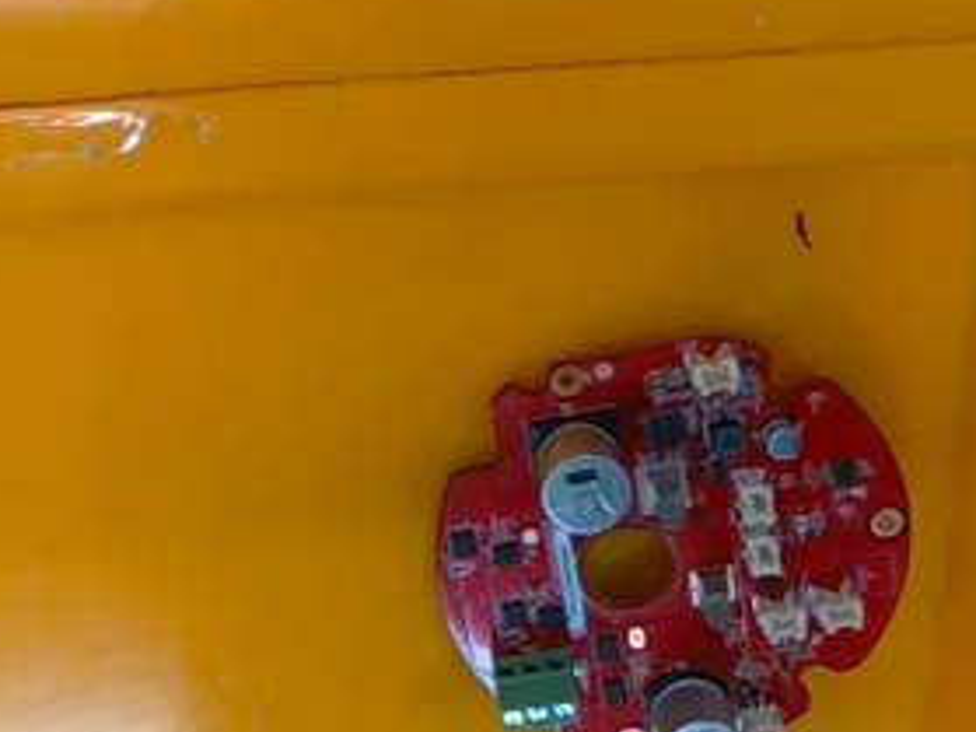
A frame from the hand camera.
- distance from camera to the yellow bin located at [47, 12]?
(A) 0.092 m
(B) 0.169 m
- (B) 0.169 m
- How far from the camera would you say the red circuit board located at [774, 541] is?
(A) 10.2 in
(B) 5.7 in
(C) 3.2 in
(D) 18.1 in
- (A) 10.2 in
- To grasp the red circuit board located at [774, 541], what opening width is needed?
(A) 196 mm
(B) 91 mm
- (B) 91 mm
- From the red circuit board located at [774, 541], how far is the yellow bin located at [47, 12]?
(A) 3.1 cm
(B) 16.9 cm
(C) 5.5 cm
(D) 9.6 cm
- (B) 16.9 cm
